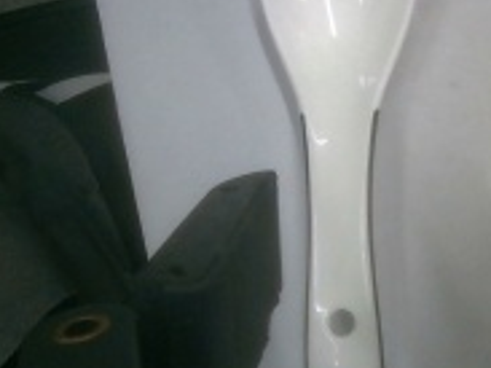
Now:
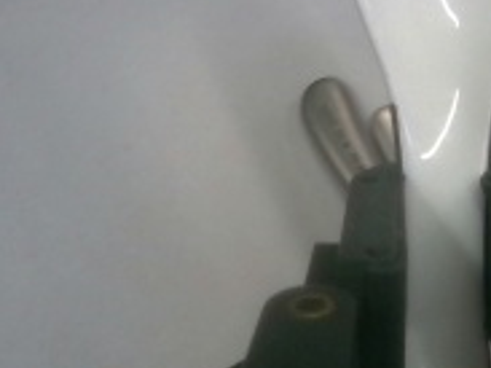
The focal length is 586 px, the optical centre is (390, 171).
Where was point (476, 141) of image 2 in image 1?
moved
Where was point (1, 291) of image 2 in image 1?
[300, 242]
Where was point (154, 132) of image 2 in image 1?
[487, 71]
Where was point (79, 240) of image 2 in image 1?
[394, 193]
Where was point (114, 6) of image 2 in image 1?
out of view
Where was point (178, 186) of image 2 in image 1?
out of view
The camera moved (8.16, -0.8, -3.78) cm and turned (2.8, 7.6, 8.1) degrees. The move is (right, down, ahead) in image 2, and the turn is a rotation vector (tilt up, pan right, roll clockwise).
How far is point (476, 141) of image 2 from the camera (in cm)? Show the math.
In image 1: it moved, so can't triangulate
Estimated depth ≈ 8.7 cm
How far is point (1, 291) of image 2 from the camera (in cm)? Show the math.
In image 1: (300, 242)
Lens distortion: too large to triangulate
Estimated depth ≈ 17.8 cm
